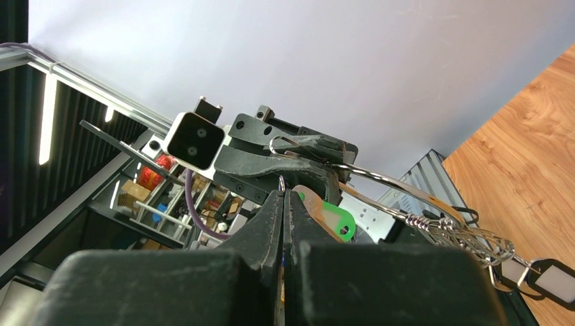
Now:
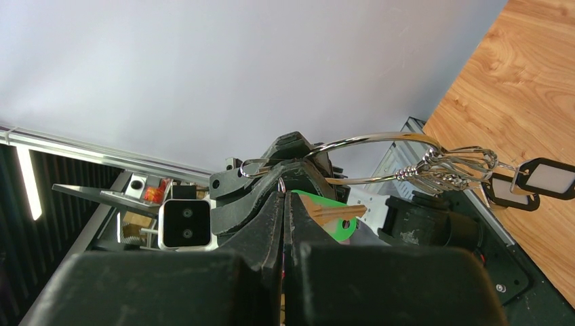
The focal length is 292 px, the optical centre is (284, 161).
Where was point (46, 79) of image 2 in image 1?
[103, 23]
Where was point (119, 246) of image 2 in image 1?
[109, 212]
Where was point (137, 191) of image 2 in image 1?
[154, 151]
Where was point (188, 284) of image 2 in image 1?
on the gripper
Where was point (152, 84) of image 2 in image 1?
[197, 53]
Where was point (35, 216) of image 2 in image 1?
[41, 161]
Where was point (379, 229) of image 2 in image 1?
[380, 240]
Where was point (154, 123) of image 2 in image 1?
[188, 91]
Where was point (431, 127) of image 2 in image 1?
[451, 162]
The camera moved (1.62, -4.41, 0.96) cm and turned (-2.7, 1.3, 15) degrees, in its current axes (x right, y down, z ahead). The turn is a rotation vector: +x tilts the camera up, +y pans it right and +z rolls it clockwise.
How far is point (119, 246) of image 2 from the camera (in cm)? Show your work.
Same point in image 1: (109, 212)
Lens distortion: small
Without the rotation = (109, 212) rotated by (2.7, -1.3, -15) degrees = (119, 243)
Shift in y = 243 − 246 = -3 px, too small to triangulate
Depth ≈ 403.9 cm
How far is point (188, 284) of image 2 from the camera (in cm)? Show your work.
Same point in image 1: it moves with the camera, so can't triangulate
Depth ≈ 3.1 cm
